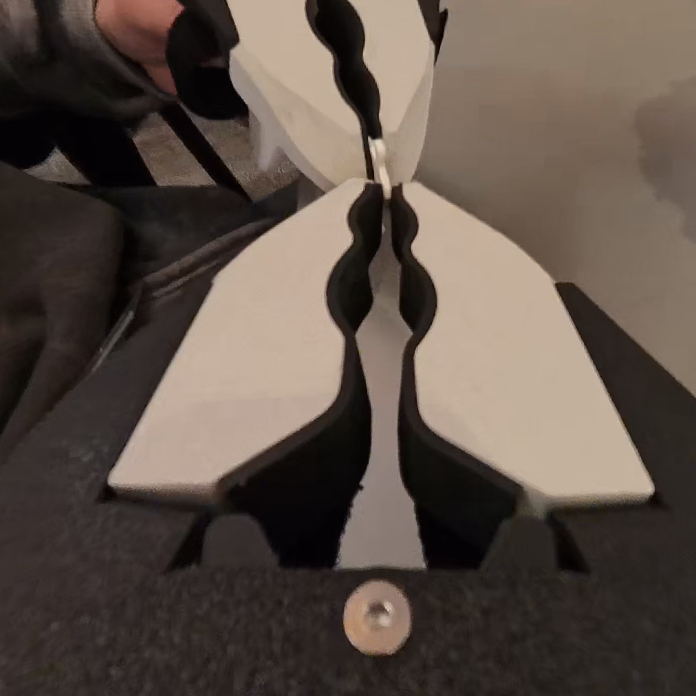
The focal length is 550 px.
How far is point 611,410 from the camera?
7.4 cm

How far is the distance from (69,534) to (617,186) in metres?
0.225

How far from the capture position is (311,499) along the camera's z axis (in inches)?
3.01

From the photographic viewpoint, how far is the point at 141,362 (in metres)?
0.083

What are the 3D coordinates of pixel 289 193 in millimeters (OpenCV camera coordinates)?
(-38, -104, 358)

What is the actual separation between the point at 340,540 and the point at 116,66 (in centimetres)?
24.4

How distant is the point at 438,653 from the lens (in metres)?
0.053

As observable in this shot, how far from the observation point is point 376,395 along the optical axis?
220mm

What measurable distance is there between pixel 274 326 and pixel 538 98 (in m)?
0.229

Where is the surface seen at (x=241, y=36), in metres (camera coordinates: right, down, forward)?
(-0.029, -0.084, 0.138)

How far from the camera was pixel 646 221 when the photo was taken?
0.207m

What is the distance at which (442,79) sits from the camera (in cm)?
27.9

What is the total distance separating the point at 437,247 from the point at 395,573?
0.194 ft

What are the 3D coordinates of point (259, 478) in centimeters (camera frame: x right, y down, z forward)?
(-1.0, 1.4, 7.0)

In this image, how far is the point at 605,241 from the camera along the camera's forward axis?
0.210m

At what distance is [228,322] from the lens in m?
0.088
